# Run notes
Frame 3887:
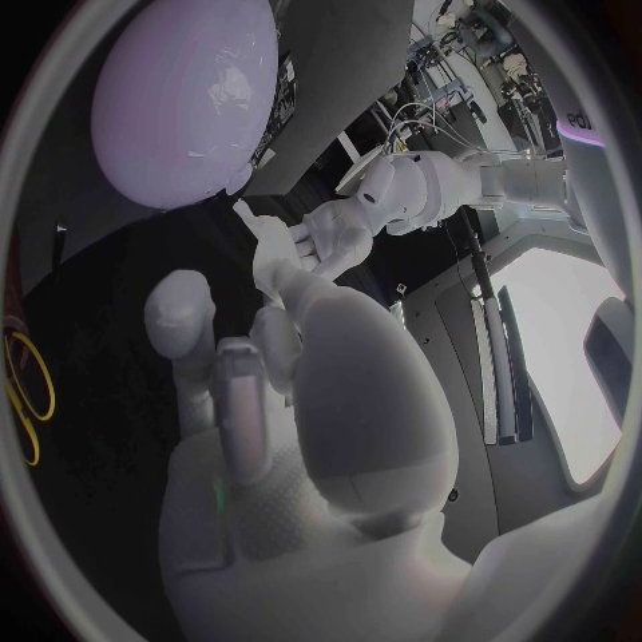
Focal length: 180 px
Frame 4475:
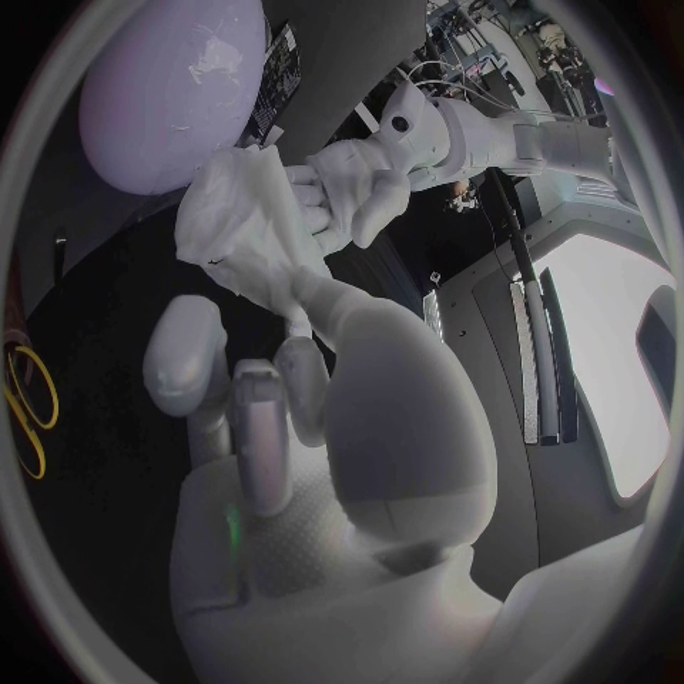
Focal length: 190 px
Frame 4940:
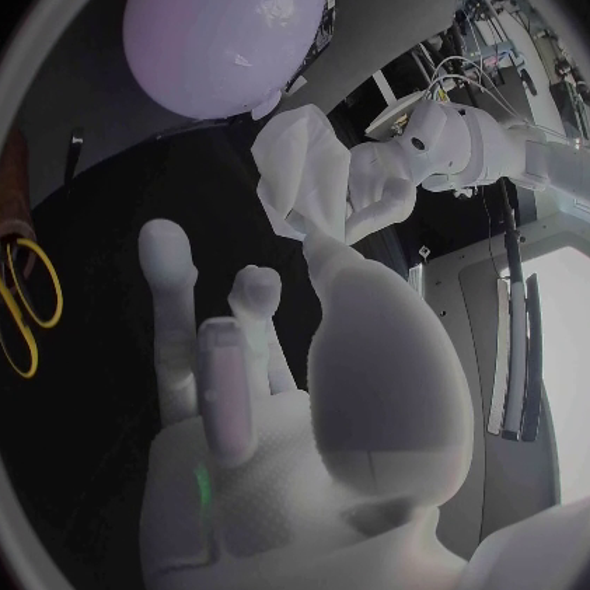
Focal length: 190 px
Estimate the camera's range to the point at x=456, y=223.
194.4 centimetres.

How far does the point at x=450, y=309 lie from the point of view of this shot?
154.4 centimetres, roughly.

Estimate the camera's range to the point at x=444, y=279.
Close to 184.8 centimetres.

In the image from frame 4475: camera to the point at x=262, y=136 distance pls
The camera is 26.1 centimetres from the point at x=262, y=136.

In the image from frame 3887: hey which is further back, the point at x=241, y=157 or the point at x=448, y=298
The point at x=448, y=298 is the farther one.

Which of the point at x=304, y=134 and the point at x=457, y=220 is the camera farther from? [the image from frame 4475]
The point at x=457, y=220 is further away.

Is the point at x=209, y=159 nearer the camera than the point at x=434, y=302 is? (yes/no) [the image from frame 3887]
yes

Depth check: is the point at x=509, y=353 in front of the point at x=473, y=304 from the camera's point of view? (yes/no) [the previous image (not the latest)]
yes

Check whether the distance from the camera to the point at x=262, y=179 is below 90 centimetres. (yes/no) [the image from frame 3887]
yes

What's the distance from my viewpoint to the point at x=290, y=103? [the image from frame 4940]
It's about 40.8 centimetres away.

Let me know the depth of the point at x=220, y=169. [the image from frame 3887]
11.2 centimetres or so.

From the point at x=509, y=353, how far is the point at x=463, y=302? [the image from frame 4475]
Straight line: 85.5 centimetres.

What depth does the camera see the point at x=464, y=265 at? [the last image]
It's roughly 177.0 centimetres from the lens.

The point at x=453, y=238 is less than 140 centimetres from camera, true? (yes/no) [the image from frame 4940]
no

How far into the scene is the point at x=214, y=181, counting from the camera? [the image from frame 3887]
11.9 centimetres.

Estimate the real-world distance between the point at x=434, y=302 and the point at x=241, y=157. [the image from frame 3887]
roughly 257.3 centimetres

